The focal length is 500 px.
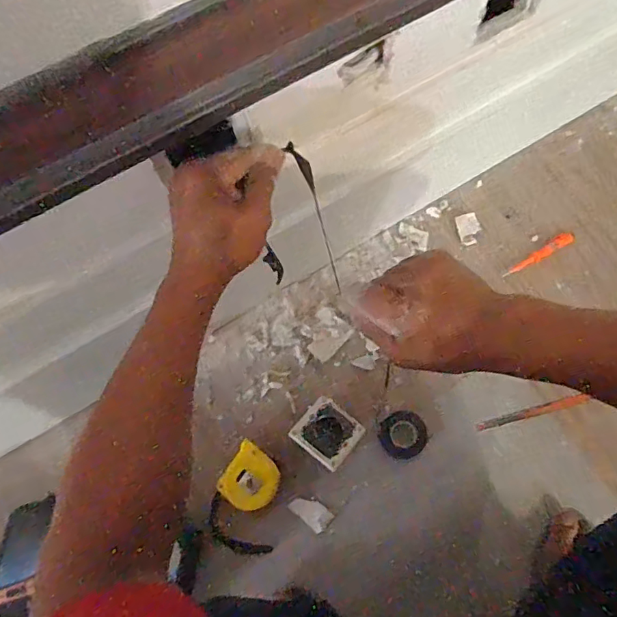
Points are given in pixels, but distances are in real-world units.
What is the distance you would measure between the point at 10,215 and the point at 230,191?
0.19 m

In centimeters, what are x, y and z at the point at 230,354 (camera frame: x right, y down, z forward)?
(-11.8, 7.1, 75.8)

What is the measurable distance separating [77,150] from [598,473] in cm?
75.5

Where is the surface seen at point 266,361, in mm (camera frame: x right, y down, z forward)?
(-64, 81, 755)

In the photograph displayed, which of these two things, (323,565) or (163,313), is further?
(323,565)

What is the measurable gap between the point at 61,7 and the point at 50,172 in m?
0.13

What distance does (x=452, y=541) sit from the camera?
0.66 meters

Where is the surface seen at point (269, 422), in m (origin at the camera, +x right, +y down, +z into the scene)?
(-0.056, 0.167, 0.720)

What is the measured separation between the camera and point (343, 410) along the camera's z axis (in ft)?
2.31

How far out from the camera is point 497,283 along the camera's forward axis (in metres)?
0.77

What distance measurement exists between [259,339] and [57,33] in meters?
0.45

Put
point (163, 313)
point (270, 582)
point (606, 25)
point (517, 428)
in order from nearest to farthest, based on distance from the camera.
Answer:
point (163, 313), point (270, 582), point (517, 428), point (606, 25)

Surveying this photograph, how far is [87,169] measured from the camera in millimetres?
474

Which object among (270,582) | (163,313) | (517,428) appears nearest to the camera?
(163,313)

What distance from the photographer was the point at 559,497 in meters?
0.67

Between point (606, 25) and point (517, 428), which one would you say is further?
point (606, 25)

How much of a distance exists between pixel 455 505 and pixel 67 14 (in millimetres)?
696

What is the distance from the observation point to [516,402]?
2.322 ft

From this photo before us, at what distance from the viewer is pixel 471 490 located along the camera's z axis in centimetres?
67.5

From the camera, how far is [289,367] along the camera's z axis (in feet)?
2.46

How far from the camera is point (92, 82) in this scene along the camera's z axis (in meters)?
0.46

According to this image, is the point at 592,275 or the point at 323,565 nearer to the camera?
the point at 323,565

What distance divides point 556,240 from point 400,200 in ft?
0.82
